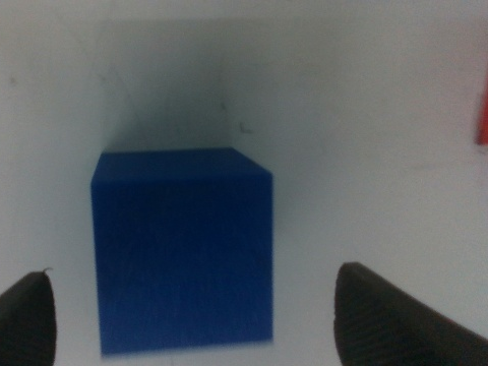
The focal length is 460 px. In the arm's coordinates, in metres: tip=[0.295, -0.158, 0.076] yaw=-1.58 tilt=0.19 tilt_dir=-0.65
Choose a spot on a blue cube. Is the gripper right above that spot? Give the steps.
Blue cube: at (182, 249)
Where the gripper would land: (198, 293)
Offset right in the image ~ -0.004 m
Offset up in the image ~ 0.013 m
Image right, in the arm's axes = (cos(yaw), sin(yaw)) = (cos(-1.58), sin(-1.58)) = (-0.009, -1.000)
Image up, in the arm's axes = (-sin(yaw), cos(yaw)) = (1.000, -0.009)
Move = offset right * image right + offset up * image up = -0.004 * (-0.009, -1.000) + 0.013 * (1.000, -0.009) = (0.013, 0.004) m
Goal = tip + move = (0.295, -0.158) + (0.013, 0.004) = (0.308, -0.154) m
Length of the move = sqrt(0.013**2 + 0.004**2) = 0.014 m
Lined up (within 0.02 m)? 0.014 < 0.02, so yes
